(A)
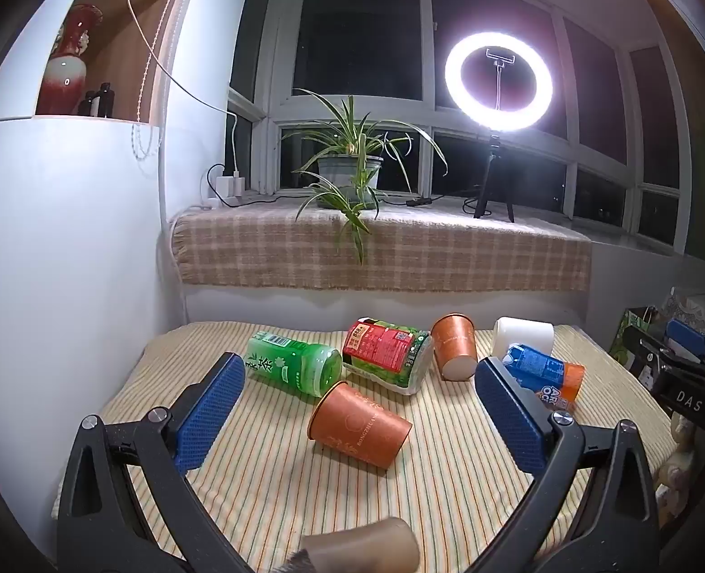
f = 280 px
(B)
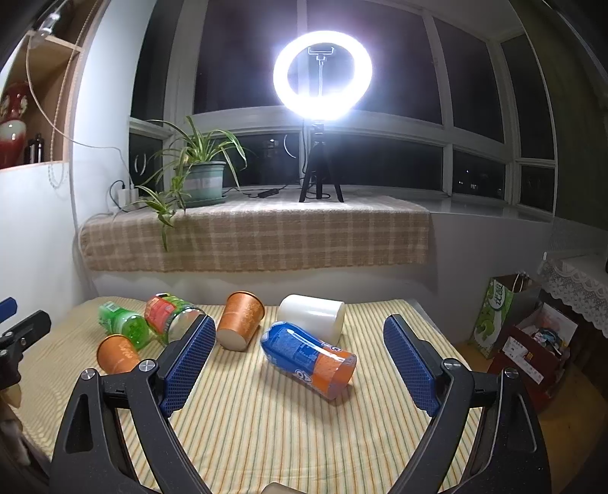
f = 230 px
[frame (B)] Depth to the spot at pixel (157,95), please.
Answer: about 33.6 inches
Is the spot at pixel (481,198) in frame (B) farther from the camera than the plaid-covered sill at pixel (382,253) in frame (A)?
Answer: yes
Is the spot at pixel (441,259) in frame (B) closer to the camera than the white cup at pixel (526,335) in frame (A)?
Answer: no
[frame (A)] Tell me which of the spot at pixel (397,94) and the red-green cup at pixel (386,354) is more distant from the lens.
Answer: the spot at pixel (397,94)
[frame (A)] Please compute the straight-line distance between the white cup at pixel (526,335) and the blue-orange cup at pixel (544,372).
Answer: about 3.2 inches
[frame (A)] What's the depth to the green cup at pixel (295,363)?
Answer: about 12.2 inches
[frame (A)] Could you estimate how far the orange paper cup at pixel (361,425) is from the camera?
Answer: about 8.8 inches
